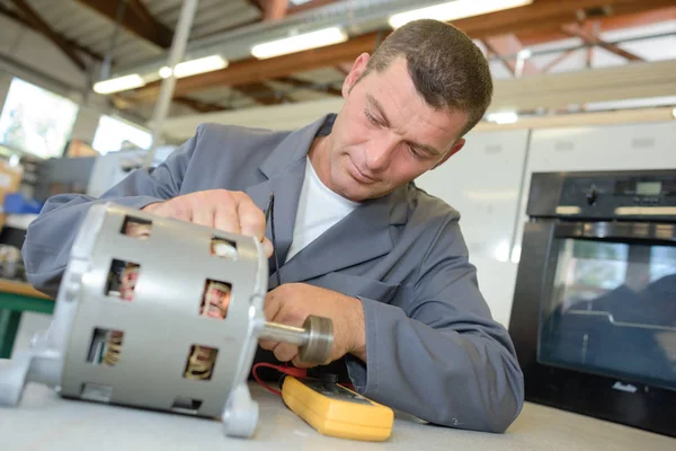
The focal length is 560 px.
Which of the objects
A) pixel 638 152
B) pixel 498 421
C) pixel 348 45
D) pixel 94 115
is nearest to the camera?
pixel 498 421

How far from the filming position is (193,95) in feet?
24.4

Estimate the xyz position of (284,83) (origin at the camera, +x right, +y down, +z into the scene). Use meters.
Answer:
(-0.64, -1.68, 6.59)

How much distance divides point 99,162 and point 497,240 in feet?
6.91

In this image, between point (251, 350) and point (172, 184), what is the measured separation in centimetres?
69

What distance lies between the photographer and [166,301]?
0.49 metres

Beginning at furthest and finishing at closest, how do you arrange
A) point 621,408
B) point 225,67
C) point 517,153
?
point 225,67
point 517,153
point 621,408

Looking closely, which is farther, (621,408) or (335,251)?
(621,408)

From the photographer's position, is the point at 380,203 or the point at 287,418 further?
the point at 380,203

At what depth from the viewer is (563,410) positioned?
4.69 ft

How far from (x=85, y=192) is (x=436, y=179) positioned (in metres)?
1.91

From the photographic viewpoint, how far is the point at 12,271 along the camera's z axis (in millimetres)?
2447

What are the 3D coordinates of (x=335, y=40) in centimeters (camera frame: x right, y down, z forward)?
(-2, -119, 357)

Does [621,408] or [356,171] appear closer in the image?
[356,171]

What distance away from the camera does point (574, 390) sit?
1429mm

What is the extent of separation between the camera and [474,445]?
0.73 meters

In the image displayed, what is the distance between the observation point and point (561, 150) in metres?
2.06

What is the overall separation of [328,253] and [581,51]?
501 centimetres

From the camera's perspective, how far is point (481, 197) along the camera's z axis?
2.25 metres

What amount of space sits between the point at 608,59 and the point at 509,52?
0.85 meters

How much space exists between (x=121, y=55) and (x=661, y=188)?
24.0 ft

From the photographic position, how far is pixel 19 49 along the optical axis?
695 centimetres

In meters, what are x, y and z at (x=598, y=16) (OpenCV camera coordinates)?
(1.69, -1.36, 3.60)
